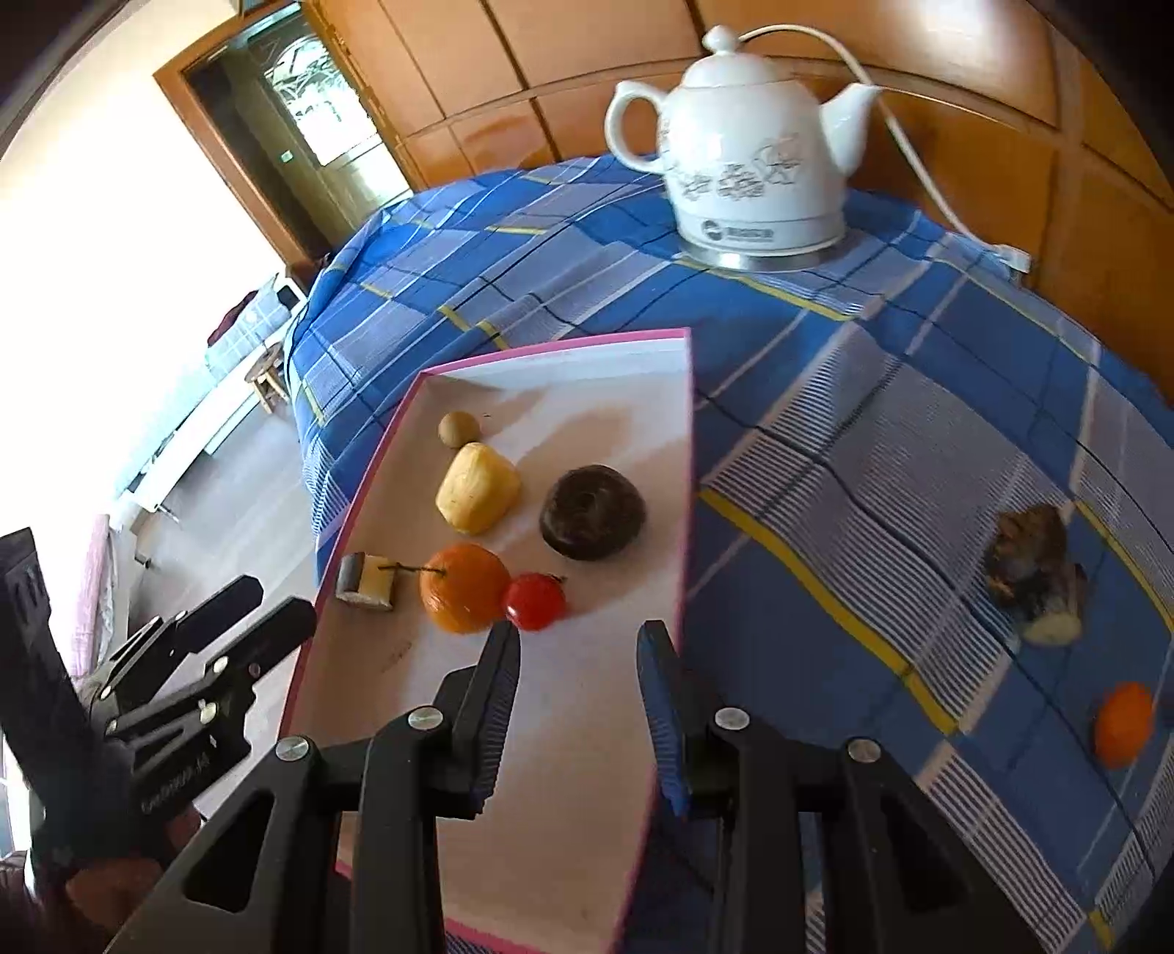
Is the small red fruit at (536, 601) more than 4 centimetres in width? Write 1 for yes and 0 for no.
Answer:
0
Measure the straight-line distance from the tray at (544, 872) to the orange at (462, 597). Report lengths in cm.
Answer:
12.3
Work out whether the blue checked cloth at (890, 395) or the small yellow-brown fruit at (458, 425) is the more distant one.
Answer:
small yellow-brown fruit
